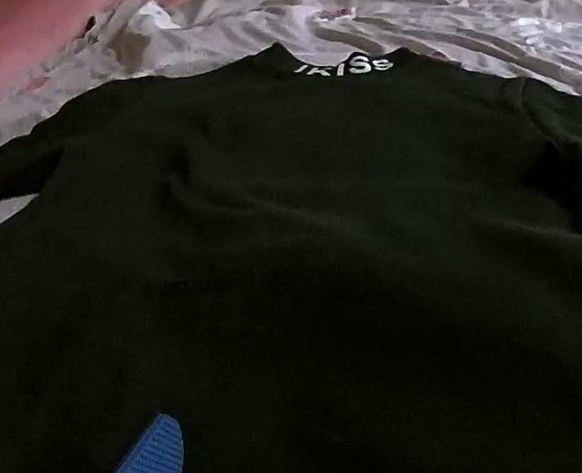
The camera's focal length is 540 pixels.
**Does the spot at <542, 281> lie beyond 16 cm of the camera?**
yep

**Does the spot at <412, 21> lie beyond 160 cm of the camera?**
nope

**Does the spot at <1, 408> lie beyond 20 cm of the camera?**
yep

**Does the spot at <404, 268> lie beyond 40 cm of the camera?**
nope

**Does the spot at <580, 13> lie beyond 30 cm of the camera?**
yep

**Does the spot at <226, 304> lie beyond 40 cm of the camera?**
nope

